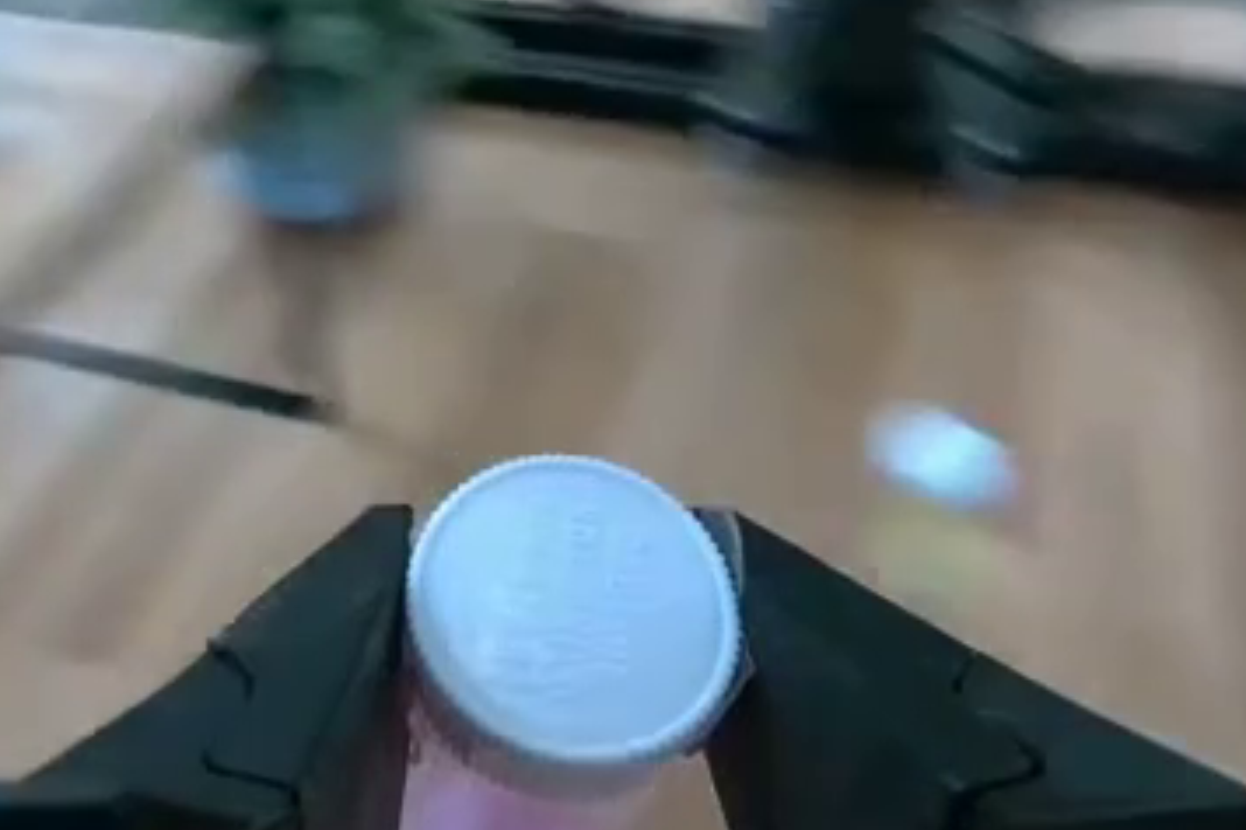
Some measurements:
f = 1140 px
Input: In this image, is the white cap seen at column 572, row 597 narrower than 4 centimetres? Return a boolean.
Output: true
